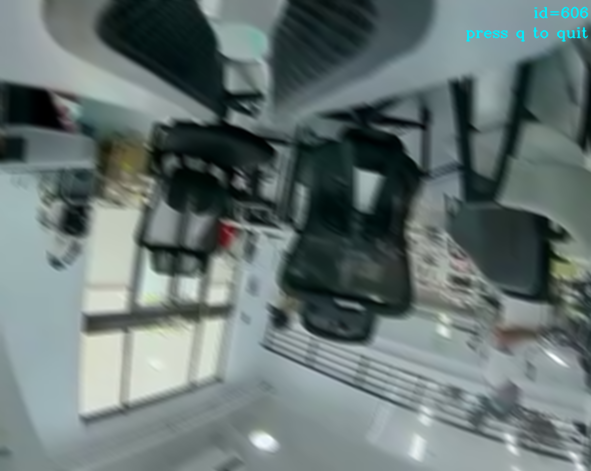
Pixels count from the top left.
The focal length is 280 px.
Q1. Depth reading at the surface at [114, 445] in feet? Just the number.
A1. 10.8

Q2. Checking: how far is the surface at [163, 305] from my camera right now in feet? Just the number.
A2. 15.1

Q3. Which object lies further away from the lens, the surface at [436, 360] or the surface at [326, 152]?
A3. surface at [436, 360]

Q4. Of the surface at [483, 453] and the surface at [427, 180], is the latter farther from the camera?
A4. No.

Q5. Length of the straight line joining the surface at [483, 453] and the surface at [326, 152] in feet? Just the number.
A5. 21.5

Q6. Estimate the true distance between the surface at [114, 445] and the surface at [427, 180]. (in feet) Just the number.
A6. 17.6

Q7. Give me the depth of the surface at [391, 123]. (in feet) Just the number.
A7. 4.6

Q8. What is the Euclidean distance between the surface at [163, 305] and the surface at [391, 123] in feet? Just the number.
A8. 15.2

